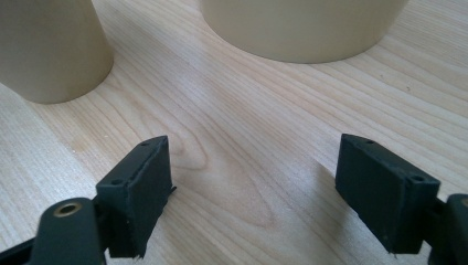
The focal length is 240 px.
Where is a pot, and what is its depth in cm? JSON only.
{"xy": [300, 28], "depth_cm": 12.0}
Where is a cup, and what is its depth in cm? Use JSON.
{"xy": [50, 46], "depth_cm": 10.1}
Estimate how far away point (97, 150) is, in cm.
11.2
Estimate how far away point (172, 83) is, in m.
0.132
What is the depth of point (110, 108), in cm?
12.4
